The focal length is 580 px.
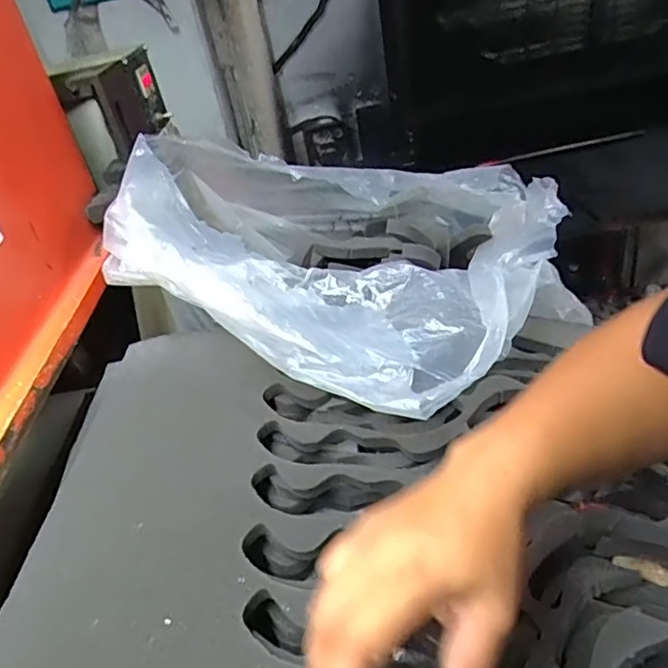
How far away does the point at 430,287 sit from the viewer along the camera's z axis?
0.580 meters

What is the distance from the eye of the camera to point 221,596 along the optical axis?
0.408 meters

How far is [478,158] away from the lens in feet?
6.455

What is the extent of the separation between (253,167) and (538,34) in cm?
142.9

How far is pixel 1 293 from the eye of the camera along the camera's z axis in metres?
0.550

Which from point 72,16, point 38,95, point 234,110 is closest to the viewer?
point 38,95

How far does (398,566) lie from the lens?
28.0 centimetres

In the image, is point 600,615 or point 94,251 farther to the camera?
point 94,251

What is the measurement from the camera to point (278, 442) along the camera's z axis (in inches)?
22.00

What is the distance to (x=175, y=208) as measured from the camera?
67.3 cm

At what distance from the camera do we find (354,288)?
2.019 ft

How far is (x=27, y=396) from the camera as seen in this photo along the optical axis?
52.7cm

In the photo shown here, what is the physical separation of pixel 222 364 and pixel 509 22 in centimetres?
158.5

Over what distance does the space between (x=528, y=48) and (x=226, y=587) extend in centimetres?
203.5

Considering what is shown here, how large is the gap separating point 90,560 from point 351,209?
657 mm

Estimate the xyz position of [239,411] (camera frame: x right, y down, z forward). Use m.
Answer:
(-0.094, 0.076, 0.573)

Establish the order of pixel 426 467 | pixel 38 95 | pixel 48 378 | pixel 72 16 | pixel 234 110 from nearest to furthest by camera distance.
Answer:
pixel 426 467, pixel 48 378, pixel 38 95, pixel 72 16, pixel 234 110

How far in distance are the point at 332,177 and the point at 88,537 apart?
58.9cm

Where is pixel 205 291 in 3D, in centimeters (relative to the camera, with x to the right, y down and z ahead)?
(-12.7, -4.3, 57.0)

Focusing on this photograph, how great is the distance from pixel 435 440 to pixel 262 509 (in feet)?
0.524

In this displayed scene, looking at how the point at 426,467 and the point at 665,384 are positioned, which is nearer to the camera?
the point at 665,384

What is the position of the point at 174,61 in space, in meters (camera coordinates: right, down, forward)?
(-0.394, -0.673, 1.414)

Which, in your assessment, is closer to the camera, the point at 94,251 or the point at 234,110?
the point at 94,251
